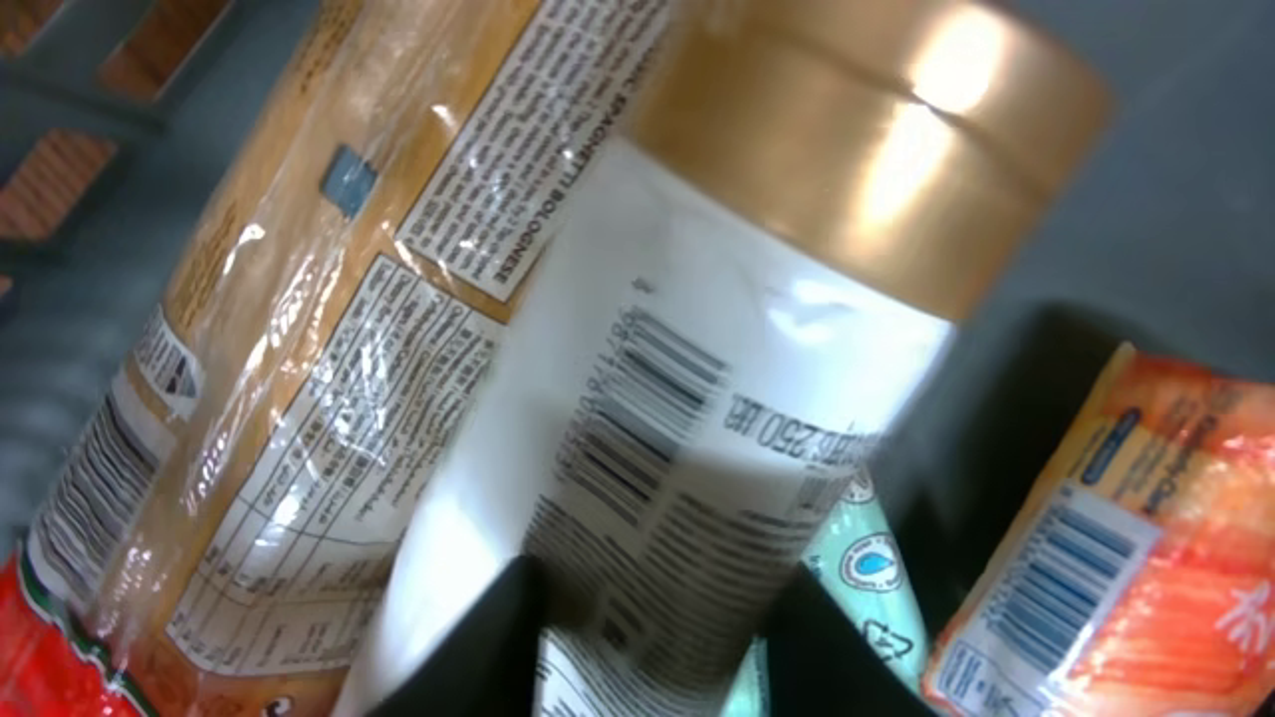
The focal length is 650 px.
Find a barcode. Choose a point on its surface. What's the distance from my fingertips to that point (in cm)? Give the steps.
Where the fingertips would meet: pixel (634, 590), depth ≈ 9.5 cm
Barcode: pixel (652, 389), depth ≈ 7.4 cm
Forward = object depth - fingertip depth = 7.4 - 9.5 = -2.1 cm
Right of the fingertips ≈ 0.2 cm
Down from the fingertips ≈ -3.0 cm
Straight-line distance = √(forward² + right² + down²) = √((-2.1)² + 0.2² + (-3.0)²) = 3.7 cm
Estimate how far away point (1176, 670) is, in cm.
10.1
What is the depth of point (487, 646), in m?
0.067
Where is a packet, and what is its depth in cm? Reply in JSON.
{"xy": [1112, 624], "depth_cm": 10.0}
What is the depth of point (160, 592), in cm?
11.1
